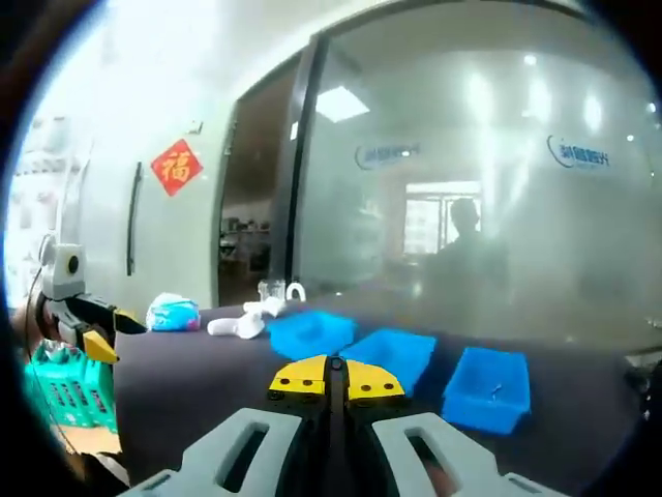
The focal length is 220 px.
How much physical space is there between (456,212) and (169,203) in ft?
5.553

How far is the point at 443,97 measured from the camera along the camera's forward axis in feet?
1.682

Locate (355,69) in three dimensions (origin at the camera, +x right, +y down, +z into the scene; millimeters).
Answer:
(57, -816, 705)

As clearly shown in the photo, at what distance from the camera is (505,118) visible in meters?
0.406

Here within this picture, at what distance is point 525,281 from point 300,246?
809mm

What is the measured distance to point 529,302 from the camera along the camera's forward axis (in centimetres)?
40.7

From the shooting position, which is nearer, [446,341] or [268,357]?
[268,357]

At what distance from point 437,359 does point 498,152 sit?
551mm

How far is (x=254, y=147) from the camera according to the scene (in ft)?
3.981

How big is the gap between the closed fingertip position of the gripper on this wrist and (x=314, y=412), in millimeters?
72

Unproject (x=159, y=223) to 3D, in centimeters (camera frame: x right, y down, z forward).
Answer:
(-128.9, -23.3, 114.2)

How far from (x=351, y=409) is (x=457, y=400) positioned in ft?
0.745

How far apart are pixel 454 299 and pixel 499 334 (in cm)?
17.1

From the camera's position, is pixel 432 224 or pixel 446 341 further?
pixel 432 224

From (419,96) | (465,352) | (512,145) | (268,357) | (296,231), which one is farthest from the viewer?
(296,231)

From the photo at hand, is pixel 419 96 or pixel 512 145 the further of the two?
pixel 419 96

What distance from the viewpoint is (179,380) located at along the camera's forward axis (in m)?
0.226

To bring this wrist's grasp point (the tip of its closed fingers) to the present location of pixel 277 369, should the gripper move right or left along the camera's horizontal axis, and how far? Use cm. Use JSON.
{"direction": "left", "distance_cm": 12.2}

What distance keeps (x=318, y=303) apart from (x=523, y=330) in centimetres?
67.8

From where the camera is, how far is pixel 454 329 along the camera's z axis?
1.758ft

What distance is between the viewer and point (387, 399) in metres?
0.068

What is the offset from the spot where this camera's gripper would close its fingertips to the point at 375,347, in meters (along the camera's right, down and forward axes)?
(0.053, 0.119, 0.264)

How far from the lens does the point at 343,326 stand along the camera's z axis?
47.0 cm

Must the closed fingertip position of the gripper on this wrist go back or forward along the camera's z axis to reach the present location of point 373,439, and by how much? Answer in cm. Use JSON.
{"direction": "back", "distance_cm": 8.1}

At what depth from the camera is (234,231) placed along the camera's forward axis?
1.379 meters

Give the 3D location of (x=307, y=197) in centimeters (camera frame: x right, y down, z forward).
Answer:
(-14.1, -24.0, 86.7)

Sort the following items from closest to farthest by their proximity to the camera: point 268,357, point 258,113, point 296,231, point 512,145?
point 268,357 → point 512,145 → point 296,231 → point 258,113
